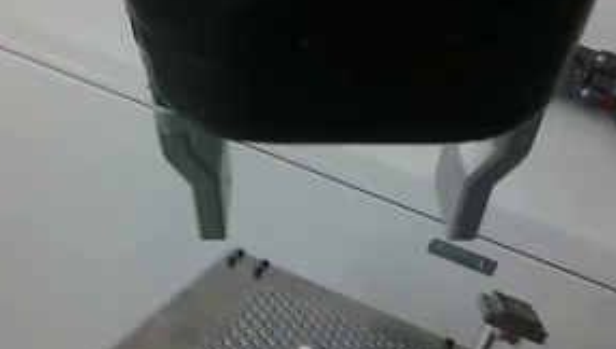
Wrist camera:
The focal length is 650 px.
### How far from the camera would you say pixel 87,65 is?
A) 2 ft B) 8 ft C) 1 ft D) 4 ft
D)

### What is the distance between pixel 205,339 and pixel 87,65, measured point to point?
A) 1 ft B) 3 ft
B)

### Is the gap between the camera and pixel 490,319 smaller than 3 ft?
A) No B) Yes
B)

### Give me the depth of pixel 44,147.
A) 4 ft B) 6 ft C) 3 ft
A)

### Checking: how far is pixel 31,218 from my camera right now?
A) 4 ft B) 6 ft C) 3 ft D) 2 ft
A)

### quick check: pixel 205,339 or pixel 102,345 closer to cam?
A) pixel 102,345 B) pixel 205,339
B)

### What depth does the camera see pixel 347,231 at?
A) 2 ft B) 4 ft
B)

